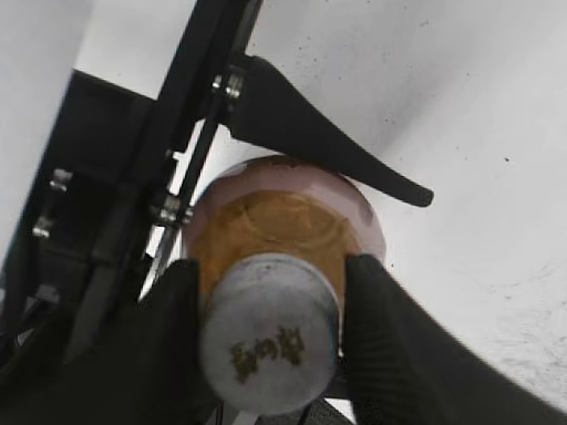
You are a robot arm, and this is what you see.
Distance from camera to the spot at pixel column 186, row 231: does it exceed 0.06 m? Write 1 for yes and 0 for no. 1
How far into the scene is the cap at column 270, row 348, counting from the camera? 0.107 m
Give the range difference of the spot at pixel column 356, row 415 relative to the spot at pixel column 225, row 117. -0.045 m
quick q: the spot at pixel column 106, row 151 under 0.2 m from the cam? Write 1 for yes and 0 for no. 1
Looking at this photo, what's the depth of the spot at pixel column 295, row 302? 0.105 m
